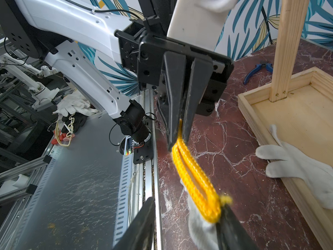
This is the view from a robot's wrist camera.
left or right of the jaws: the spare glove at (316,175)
Right, as far as I can tell.
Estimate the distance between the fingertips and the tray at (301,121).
Close to 431 mm.
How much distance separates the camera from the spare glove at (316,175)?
About 291 mm.
